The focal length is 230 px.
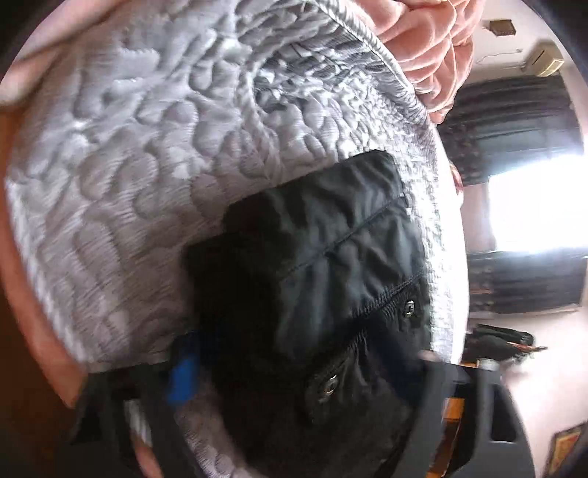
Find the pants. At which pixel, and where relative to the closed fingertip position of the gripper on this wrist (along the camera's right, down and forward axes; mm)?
[323, 279], offset (12, -23, -46)

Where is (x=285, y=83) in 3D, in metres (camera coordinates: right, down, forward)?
(-0.006, -0.119, 0.130)

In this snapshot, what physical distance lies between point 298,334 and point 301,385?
21 millimetres

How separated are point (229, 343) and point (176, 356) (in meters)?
0.022

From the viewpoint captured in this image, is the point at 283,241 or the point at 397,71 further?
the point at 397,71

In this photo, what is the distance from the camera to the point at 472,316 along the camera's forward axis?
8.787 ft

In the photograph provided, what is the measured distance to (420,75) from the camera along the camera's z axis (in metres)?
0.186

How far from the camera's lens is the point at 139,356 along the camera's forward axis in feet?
0.231

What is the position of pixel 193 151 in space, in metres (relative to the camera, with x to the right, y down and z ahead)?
(-0.048, -0.047, 0.093)

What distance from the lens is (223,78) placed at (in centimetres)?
9.5

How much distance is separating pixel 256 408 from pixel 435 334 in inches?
16.69

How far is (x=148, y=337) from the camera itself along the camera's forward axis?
75mm

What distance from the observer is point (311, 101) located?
143mm

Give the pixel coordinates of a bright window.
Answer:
[533, 202]

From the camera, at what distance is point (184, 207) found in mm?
91

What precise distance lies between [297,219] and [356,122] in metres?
0.162

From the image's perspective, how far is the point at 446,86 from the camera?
508 mm

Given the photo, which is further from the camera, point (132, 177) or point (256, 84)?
point (256, 84)

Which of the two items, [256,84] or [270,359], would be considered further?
[256,84]
